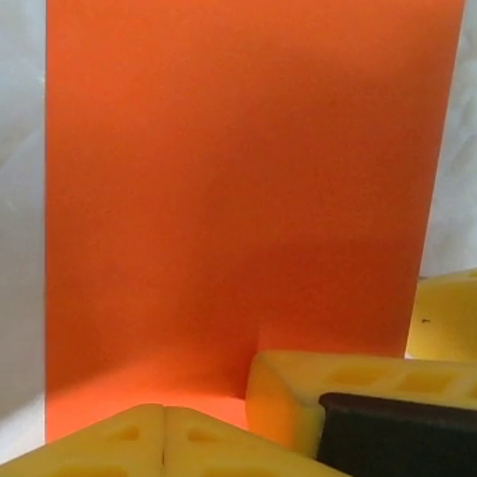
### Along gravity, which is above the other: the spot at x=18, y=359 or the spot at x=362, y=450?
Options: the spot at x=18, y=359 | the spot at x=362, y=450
the spot at x=362, y=450

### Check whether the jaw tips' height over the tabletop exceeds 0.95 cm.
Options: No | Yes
Yes

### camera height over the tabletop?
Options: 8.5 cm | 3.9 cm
8.5 cm

